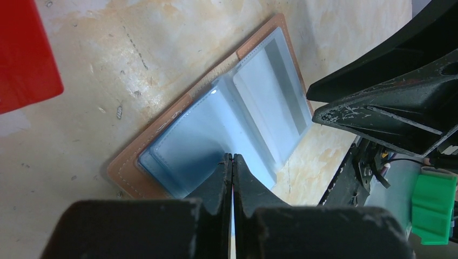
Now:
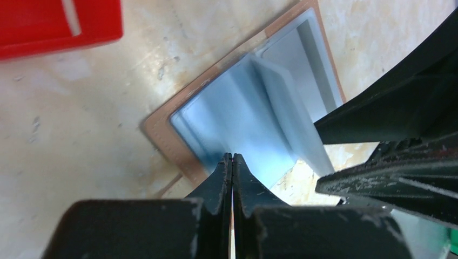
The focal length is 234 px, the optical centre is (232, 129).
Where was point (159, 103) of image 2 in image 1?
[118, 146]
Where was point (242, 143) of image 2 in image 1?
hidden
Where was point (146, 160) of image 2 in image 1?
hidden
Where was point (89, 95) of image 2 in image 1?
[31, 150]
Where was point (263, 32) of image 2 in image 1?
[235, 54]
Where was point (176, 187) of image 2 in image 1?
hidden
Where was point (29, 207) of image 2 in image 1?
out of view
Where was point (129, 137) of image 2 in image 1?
[86, 189]
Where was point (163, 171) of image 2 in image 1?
hidden
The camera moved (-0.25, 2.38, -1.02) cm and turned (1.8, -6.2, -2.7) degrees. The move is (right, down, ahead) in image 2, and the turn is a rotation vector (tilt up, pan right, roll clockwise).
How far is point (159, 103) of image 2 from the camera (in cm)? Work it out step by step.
Match in image 1: (118, 146)
Lens distortion: small
Corrected for the turn = (118, 146) rotated by (-1.8, 6.2, 2.7) degrees = (147, 148)
Shift in y = 148 - 103 = 45 px
Pixels from centre = 148 - 129 = 19 px
Depth = (focal length * move down - pixels from centre * move ahead) / shift = (234 * 2.38 - 19 * (-1.02)) / 45 = (556.92 - (-19.38)) / 45 = 576.3 / 45 = 12.8 cm
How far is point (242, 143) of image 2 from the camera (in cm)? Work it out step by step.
Match in image 1: hidden, so can't triangulate
Depth ≈ 16.1 cm
